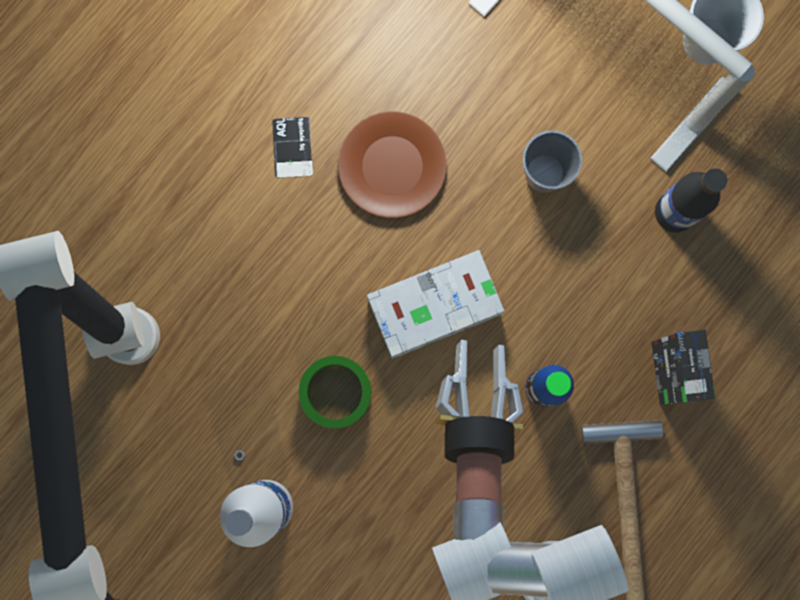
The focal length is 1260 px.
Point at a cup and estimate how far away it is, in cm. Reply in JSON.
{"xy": [726, 23], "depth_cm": 165.2}
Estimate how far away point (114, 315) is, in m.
1.584
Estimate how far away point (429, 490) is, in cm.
176.2
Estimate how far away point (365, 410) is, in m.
1.725
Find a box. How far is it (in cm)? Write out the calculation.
Location: (435, 304)
Opposite edges: (379, 327), (491, 282)
Span in the image = sqrt((491 - 379)^2 + (327 - 282)^2) = 121 px
Actual span ≈ 16.7 cm
Depth = focal length * actual span / span in the image = 1260 * 16.7 / 121 = 173.9 cm
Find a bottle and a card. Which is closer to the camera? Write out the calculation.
Bottle: at (549, 386), depth ≈ 160.7 cm
Card: at (292, 147), depth ≈ 181.2 cm
Depths: 160.7 < 181.2
Answer: bottle
